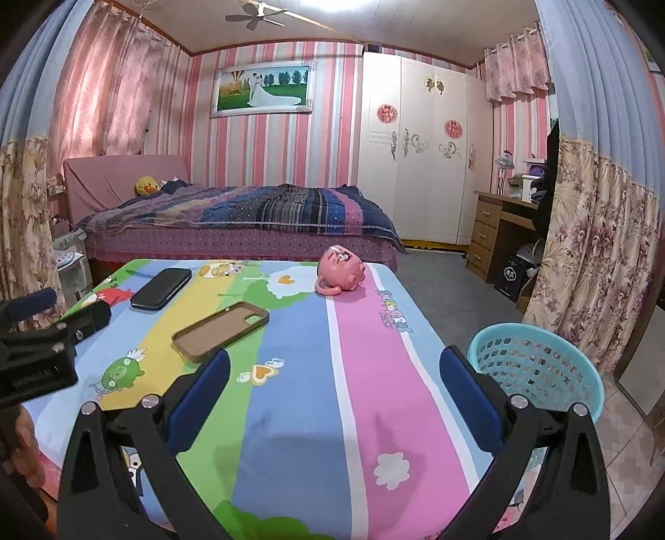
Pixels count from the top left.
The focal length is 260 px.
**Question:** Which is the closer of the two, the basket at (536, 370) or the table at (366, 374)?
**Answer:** the table

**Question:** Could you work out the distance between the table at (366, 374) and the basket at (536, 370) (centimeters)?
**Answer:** 34.7 cm

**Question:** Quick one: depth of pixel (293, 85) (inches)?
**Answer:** 98.8 in

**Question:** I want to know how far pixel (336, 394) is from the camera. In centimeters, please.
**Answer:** 25.9 cm

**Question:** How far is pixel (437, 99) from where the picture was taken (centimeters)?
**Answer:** 211.6 cm

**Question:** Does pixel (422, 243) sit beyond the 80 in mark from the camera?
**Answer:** yes

